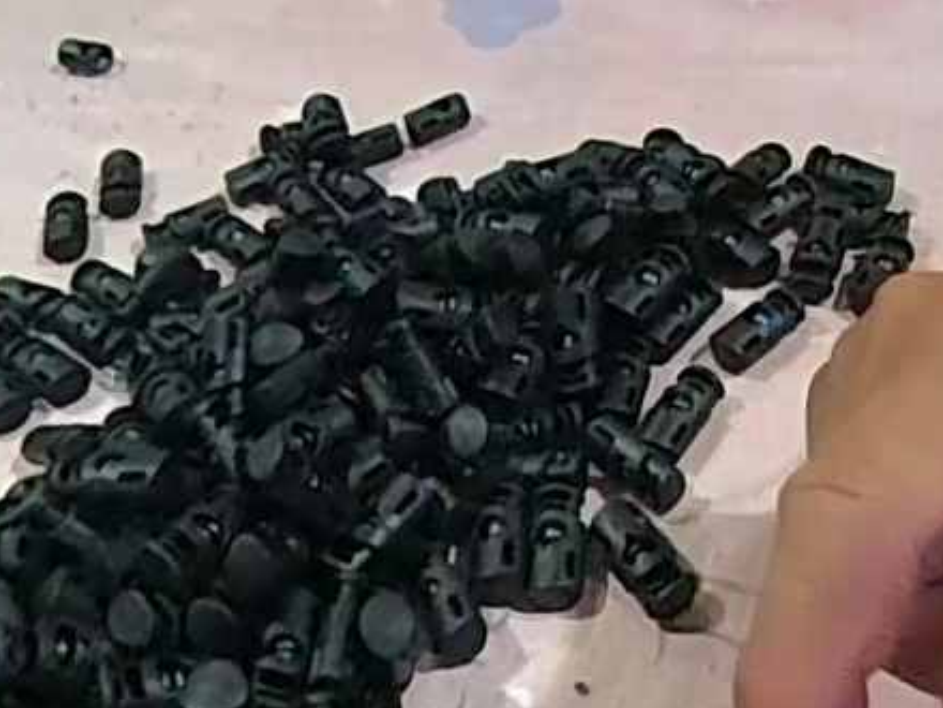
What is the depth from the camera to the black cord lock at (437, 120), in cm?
42.3
